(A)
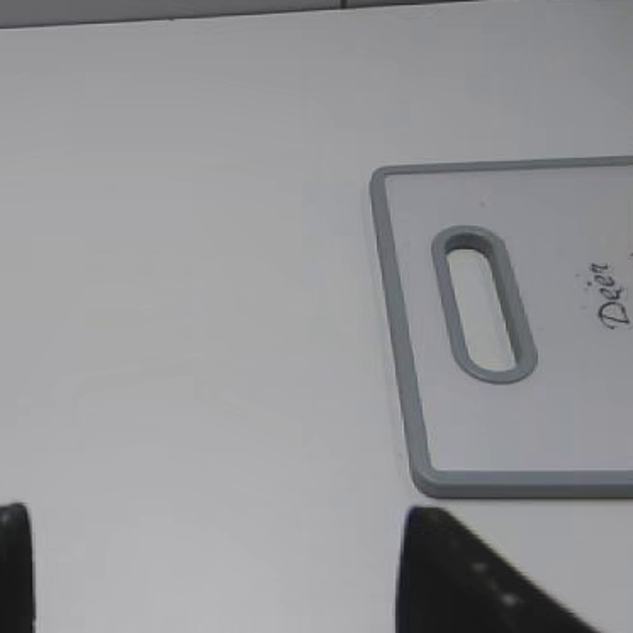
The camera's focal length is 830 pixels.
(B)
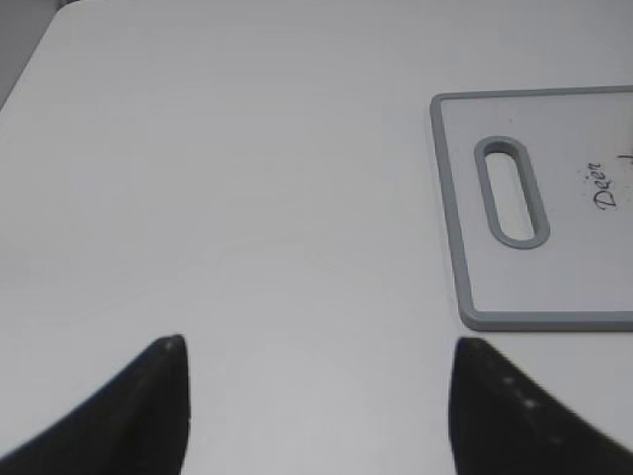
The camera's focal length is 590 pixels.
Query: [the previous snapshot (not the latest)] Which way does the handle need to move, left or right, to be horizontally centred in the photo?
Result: Left.
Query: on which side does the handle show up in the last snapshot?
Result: Right.
